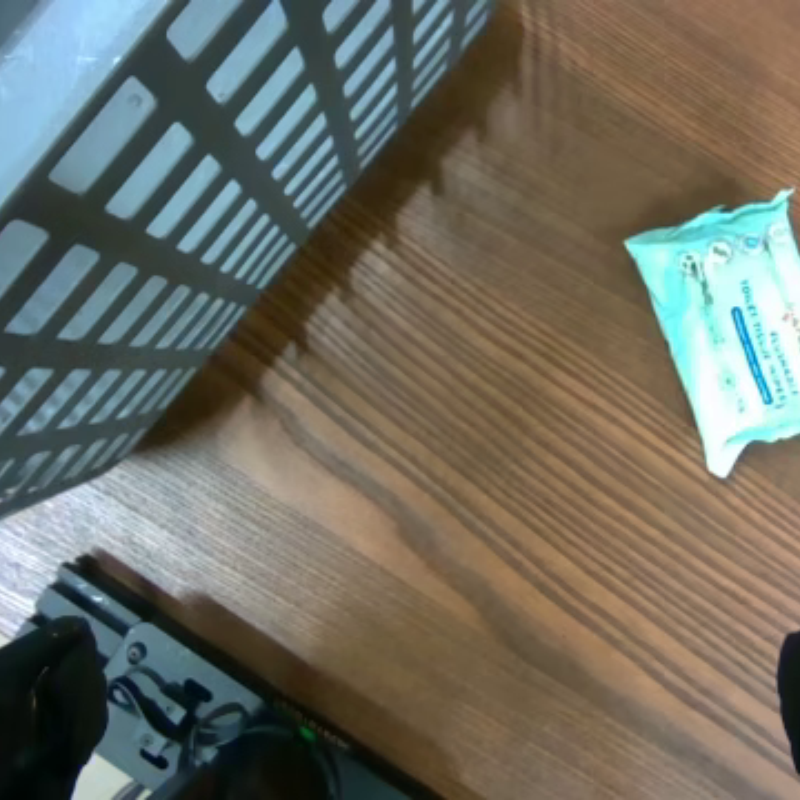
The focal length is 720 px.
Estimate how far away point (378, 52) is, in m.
0.238
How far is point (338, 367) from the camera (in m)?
0.378
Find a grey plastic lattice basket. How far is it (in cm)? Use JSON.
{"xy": [143, 134], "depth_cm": 15.4}
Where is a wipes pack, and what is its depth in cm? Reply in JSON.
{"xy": [721, 265], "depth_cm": 34.5}
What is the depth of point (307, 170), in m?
0.260
